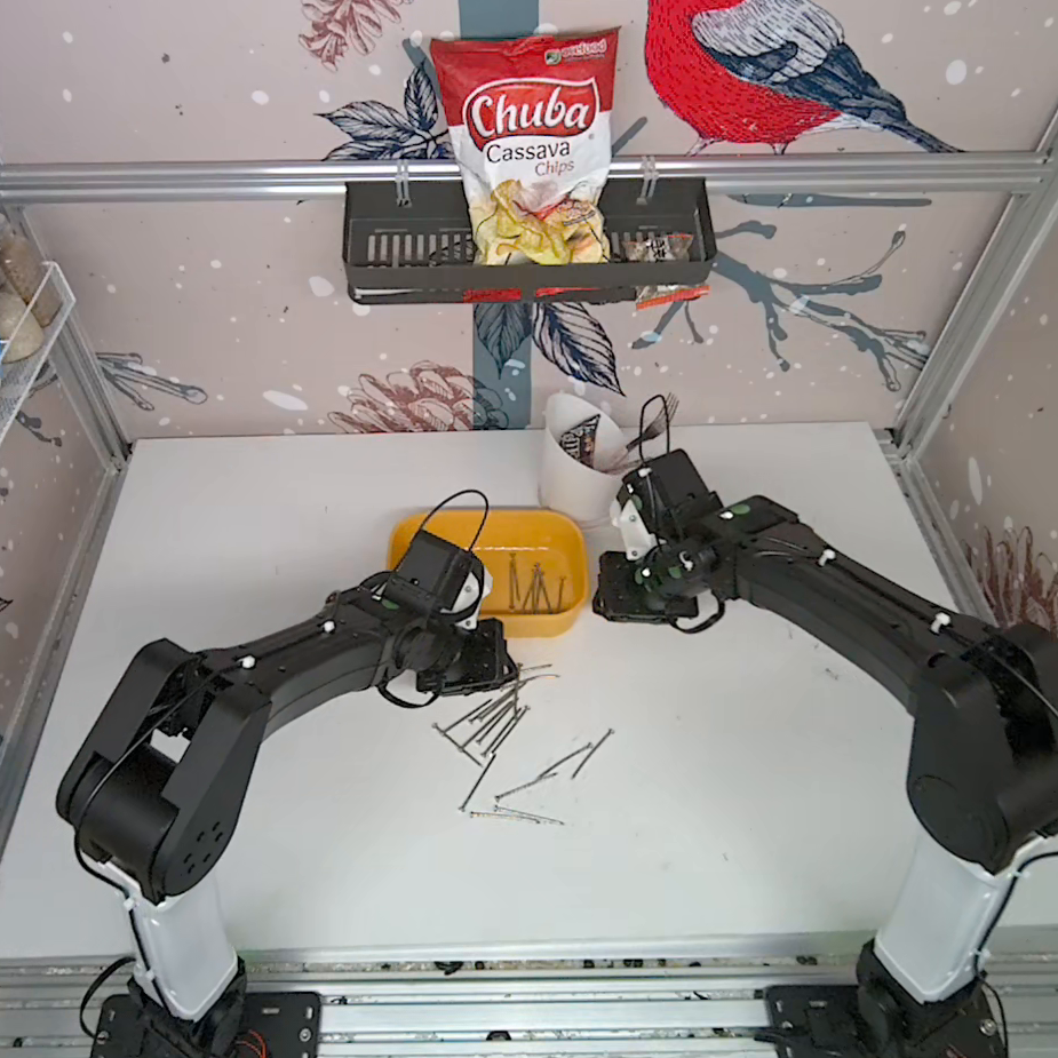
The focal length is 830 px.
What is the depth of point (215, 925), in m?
0.611
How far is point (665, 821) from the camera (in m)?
0.884
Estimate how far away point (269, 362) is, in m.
1.189
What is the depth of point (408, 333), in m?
1.171
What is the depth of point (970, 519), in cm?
114.7
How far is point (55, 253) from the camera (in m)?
1.051
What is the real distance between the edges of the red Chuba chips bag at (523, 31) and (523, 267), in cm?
22.0
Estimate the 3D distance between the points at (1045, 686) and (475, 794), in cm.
56.1
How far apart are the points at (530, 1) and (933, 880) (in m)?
0.860
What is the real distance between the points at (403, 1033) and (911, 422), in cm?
105.5
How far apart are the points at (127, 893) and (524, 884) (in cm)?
43.7
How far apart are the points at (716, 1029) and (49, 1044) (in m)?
0.612
